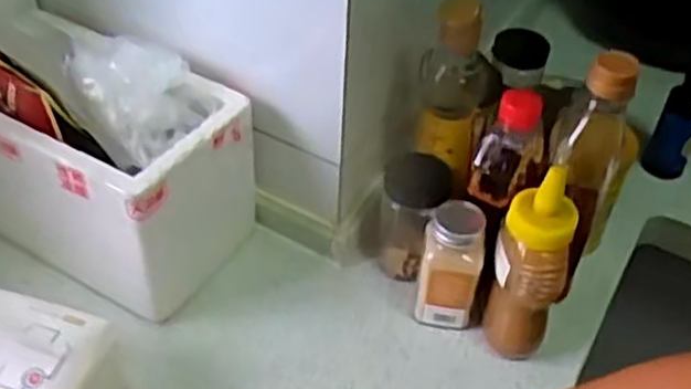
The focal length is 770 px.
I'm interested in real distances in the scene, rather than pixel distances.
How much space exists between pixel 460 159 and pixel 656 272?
0.294 metres

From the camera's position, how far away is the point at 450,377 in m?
0.652

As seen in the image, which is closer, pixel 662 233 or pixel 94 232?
pixel 94 232

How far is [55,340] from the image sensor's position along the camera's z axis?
1.817ft

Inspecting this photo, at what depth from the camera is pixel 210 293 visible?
0.693 m

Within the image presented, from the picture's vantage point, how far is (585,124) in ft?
1.940

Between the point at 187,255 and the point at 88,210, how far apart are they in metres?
0.105

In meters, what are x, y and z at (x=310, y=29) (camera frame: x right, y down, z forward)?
(-0.033, -0.157, 0.737)

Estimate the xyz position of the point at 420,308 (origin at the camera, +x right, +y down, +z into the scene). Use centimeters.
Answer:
(6.6, 10.1, 68.2)

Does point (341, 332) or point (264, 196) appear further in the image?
point (264, 196)

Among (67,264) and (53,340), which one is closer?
(53,340)

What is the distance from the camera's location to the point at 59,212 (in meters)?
0.638

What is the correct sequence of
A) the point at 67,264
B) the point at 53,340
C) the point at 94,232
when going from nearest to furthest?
the point at 53,340, the point at 94,232, the point at 67,264

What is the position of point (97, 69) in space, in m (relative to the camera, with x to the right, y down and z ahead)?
(-0.206, -0.104, 0.641)

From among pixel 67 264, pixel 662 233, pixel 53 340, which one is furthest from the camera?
pixel 662 233

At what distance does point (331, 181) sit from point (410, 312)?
0.136 meters

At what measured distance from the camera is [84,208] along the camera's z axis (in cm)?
61.3

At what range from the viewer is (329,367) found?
65.2 cm

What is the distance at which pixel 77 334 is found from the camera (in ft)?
1.842

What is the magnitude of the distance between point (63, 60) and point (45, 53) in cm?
2.1

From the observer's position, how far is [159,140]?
64.3 cm

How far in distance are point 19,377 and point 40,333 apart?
0.125 feet

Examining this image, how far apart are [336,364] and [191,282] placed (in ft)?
0.485
